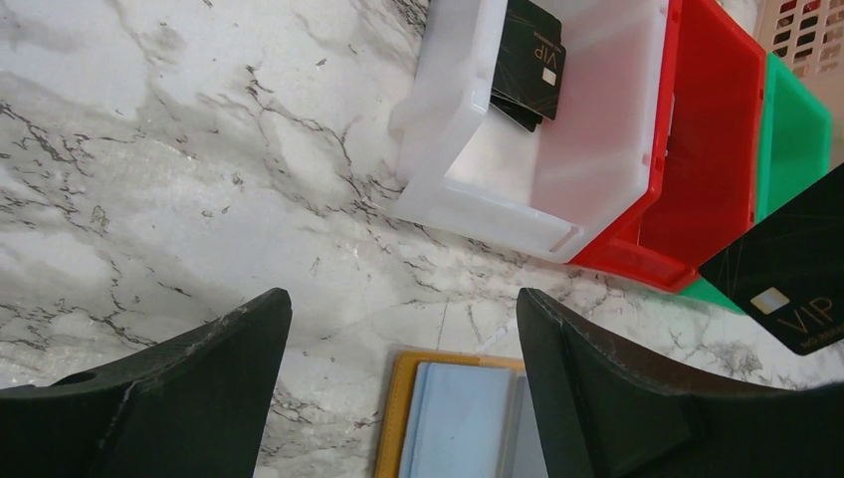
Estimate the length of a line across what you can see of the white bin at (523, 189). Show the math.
Actual span ≈ 13.8 cm
Edge pixels: (396, 107), (653, 135)
Span in pixels = √((653 - 396)² + (135 - 107)²) = 259 px
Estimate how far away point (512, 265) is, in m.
0.282
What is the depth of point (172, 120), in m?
0.185
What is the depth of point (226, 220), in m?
0.196
